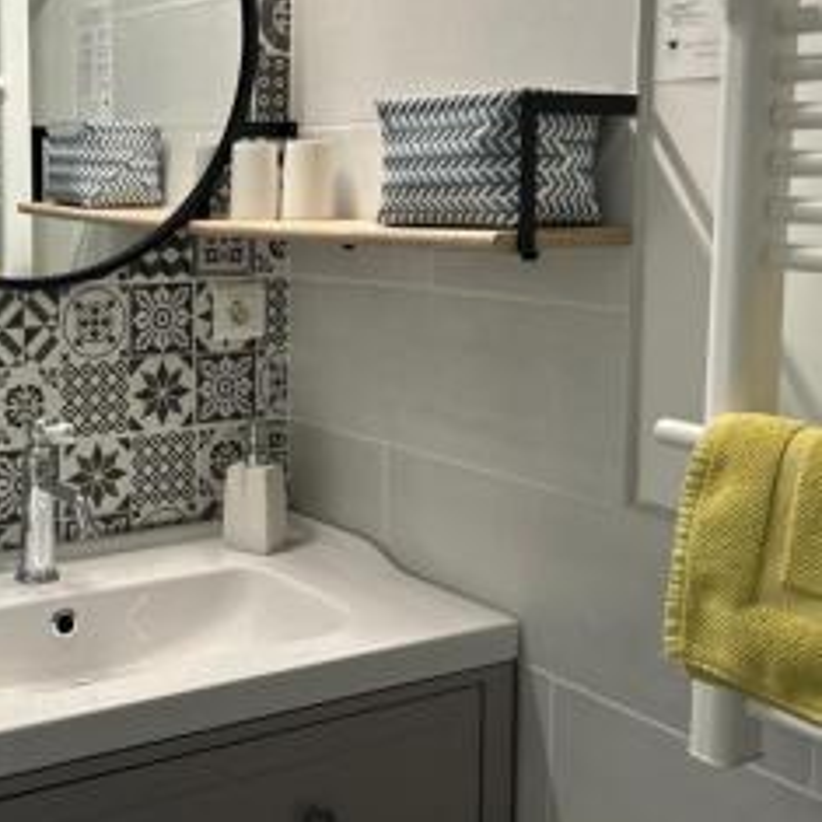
In this image, the depth of the patterned fabric basket near (484,162) is roughly 1.8 m.
The white sink basin near (64,662) sits 2.0 m from the camera.
Behind the spot at (659,187), at a greater camera distance, sits the soap dispenser near (257,501), by 0.4 m.
The depth of the spot at (557,512) is 1.9 m.
From the viewpoint of this photo, the spot at (512,613) is 1.9 m away.
